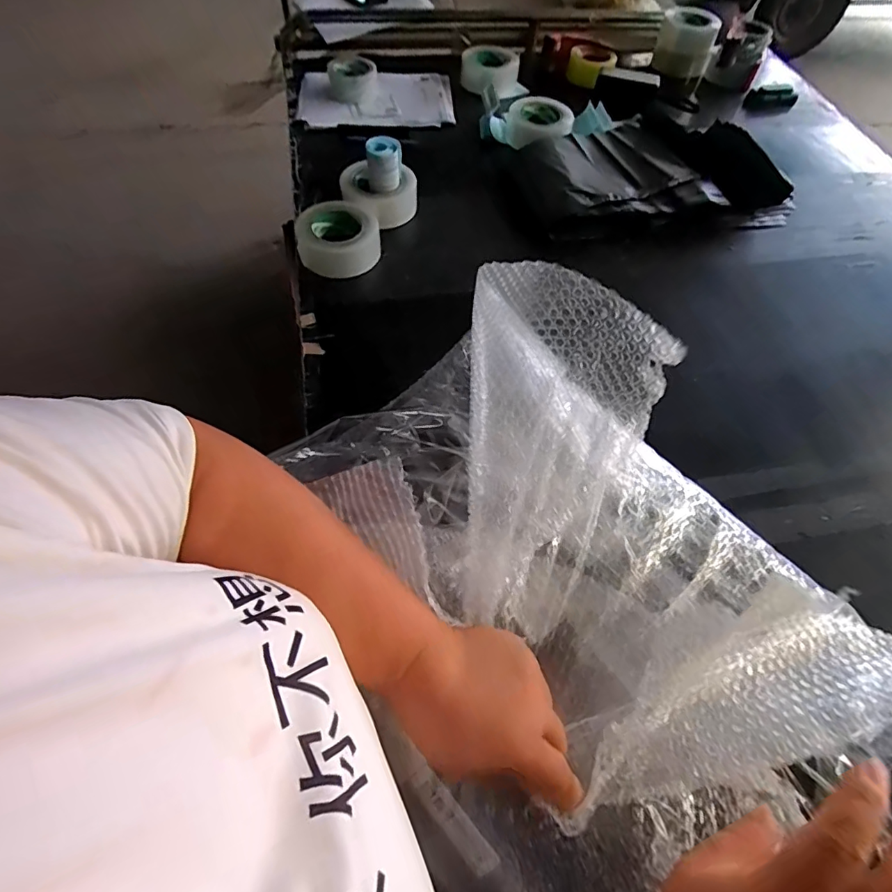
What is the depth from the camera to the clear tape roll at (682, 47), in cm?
105.8
